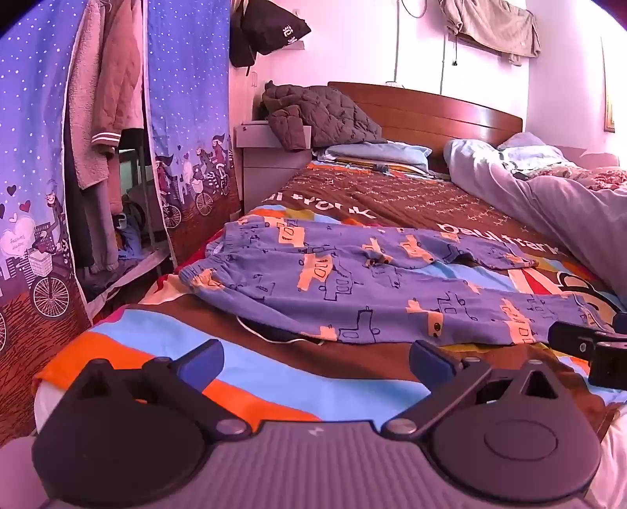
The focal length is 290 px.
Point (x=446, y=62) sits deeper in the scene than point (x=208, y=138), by 0.540m.
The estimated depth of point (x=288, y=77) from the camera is 1.792m.
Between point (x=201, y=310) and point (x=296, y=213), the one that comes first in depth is point (x=201, y=310).
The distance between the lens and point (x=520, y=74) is 1.443m.
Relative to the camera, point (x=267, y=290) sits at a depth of 0.323m.
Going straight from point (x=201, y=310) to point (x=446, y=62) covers 2.301m.
